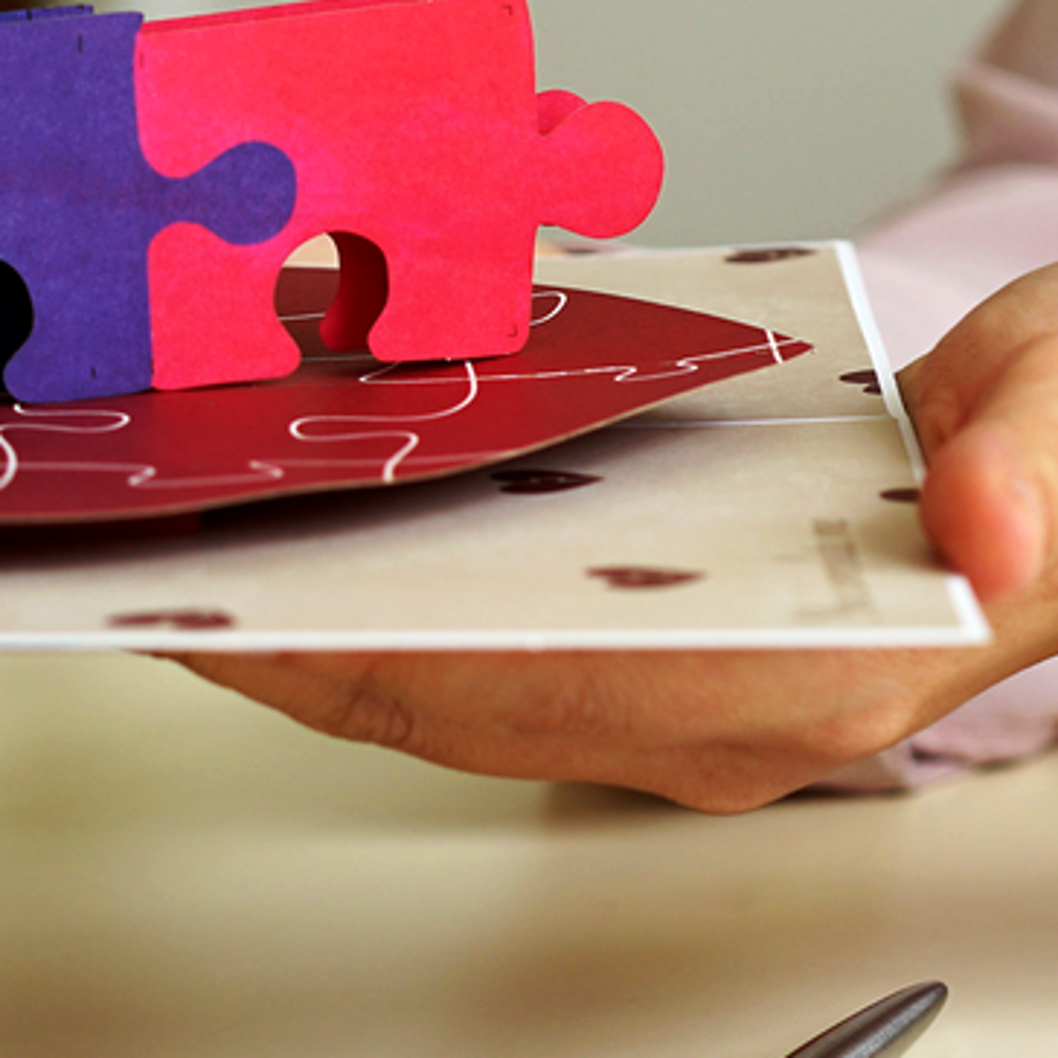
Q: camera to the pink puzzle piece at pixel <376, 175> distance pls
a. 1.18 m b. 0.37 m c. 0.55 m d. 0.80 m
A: c
